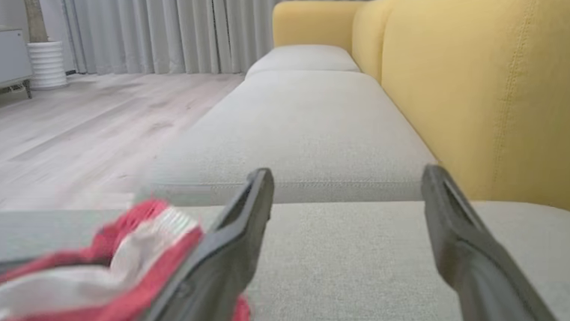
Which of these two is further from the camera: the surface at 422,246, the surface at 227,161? surface at 227,161
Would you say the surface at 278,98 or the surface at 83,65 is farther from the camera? surface at 83,65
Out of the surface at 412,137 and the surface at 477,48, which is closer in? surface at 477,48
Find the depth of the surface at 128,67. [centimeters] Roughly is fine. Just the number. 379
